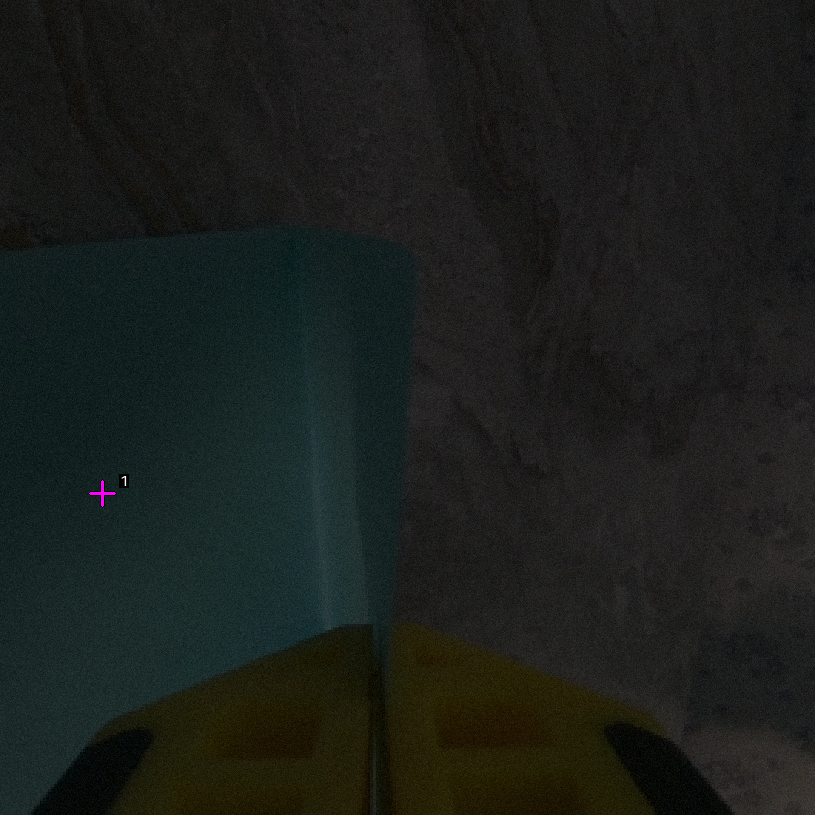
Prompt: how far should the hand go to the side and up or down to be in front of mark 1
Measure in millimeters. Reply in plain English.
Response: 49 mm left and 6 mm up in the gripper's own frame.

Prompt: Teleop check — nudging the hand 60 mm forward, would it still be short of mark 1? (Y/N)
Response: N

